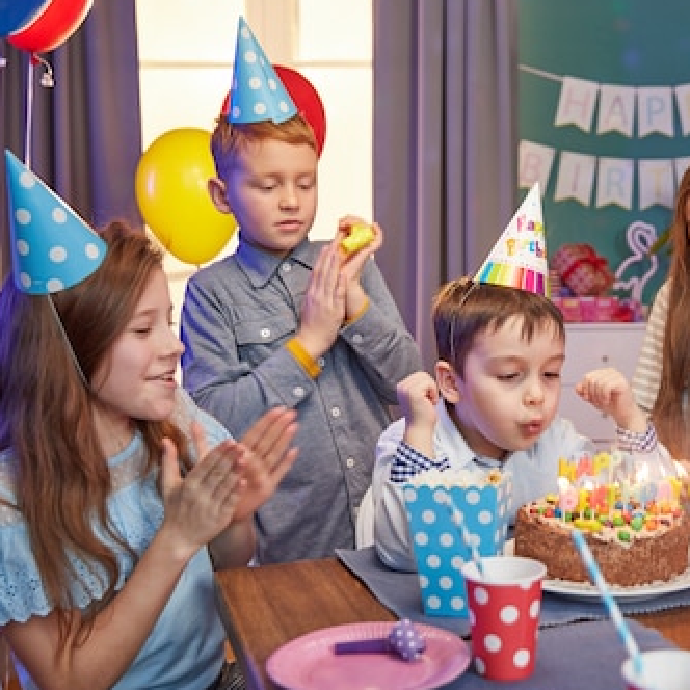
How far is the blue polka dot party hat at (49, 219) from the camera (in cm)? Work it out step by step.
Edges: (4, 152), (106, 255)
True span: about 19.8 cm
Span in the image = sqrt((106 - 4)^2 + (255 - 152)^2) = 145 px
Focal length: about 1090 px
Depth = focal length * true span / span in the image = 1090 * 19.8 / 145 = 148.8 cm
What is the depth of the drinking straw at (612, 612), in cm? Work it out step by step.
Edges: (576, 529), (643, 677)
True span: about 12.3 cm
Span in the image = sqrt((643 - 576)^2 + (677 - 529)^2) = 162 px
Depth = focal length * true span / span in the image = 1090 * 12.3 / 162 = 82.8 cm
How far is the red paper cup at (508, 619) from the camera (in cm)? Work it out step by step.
Edges: (503, 556), (503, 682)
True span: about 12.8 cm
Span in the image = 682 - 556 = 126 px
Depth = focal length * true span / span in the image = 1090 * 12.8 / 126 = 110.7 cm
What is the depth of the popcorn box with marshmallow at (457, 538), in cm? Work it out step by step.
Edges: (456, 470), (456, 619)
True span: about 17.8 cm
Span in the image = 619 - 470 = 149 px
Depth = focal length * true span / span in the image = 1090 * 17.8 / 149 = 130.2 cm
